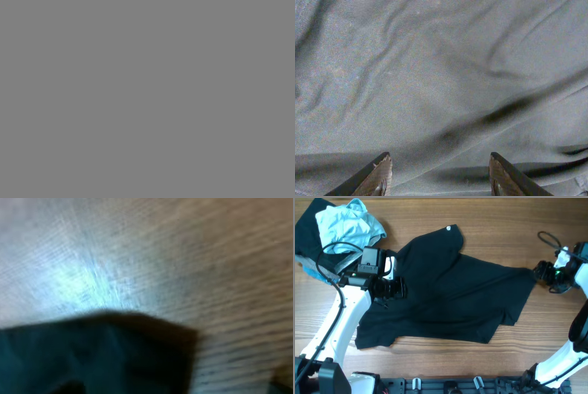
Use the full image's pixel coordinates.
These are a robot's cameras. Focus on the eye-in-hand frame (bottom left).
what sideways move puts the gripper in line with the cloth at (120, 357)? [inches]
1.1 in left
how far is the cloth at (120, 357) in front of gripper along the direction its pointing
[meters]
0.026 m
